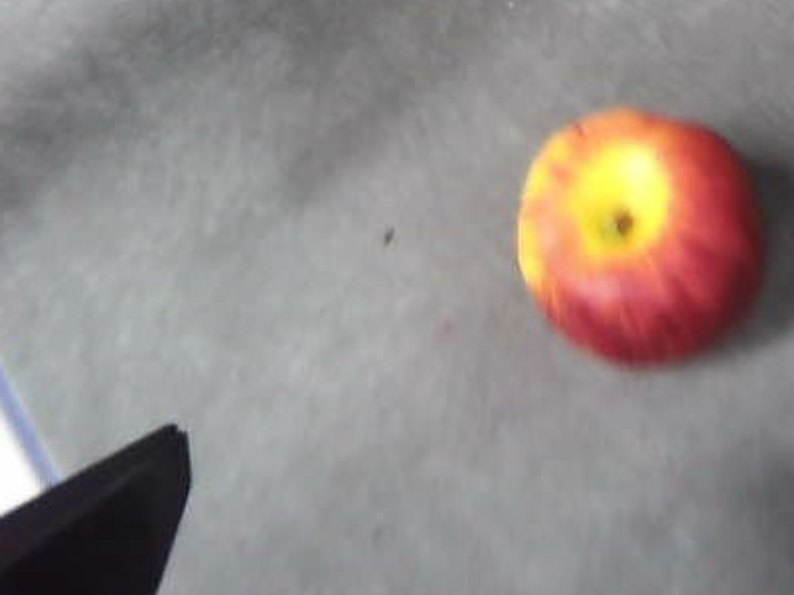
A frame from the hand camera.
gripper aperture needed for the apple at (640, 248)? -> Around 67 mm across.
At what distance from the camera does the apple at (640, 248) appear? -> Its depth is about 235 mm.
